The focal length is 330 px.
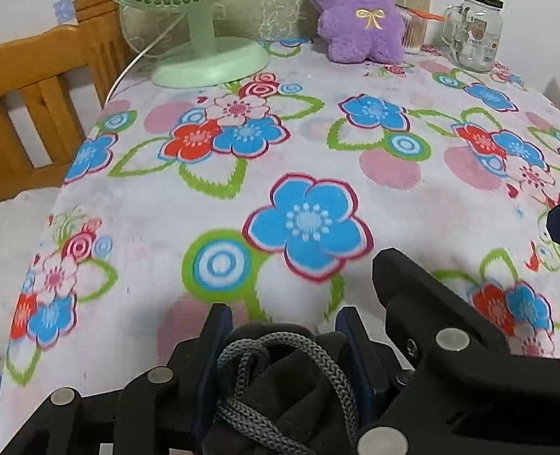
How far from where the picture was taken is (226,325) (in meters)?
0.104

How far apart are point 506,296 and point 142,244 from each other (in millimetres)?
252

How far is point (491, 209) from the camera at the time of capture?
23.6cm

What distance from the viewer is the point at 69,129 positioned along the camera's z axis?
534 millimetres

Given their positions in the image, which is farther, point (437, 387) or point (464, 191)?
point (464, 191)

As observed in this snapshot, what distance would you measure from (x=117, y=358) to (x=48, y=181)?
24.46 inches

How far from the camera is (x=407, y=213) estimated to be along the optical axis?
0.234 m

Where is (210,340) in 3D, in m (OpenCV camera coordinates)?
(-0.019, 0.031, 0.087)

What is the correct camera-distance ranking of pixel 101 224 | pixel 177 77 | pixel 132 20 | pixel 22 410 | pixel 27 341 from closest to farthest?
pixel 22 410 → pixel 27 341 → pixel 101 224 → pixel 177 77 → pixel 132 20

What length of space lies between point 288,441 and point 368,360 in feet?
0.094

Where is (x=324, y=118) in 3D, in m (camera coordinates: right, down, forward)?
(0.045, -0.111, 0.326)

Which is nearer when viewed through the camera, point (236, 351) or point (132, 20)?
point (236, 351)

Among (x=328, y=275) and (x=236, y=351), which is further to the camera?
(x=328, y=275)

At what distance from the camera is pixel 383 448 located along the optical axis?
0.038 meters

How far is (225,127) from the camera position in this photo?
0.316 m

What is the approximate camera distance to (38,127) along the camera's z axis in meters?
0.515

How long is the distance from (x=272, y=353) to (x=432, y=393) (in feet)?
0.165

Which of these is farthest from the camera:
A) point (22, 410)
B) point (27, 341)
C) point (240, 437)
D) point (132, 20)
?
point (132, 20)

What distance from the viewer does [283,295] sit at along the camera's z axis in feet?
0.630

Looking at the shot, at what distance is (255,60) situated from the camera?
0.416 metres

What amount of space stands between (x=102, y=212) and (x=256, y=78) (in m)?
0.265

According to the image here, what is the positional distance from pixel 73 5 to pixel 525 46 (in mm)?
940

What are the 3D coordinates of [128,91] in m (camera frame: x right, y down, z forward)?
(-0.209, -0.187, 0.399)
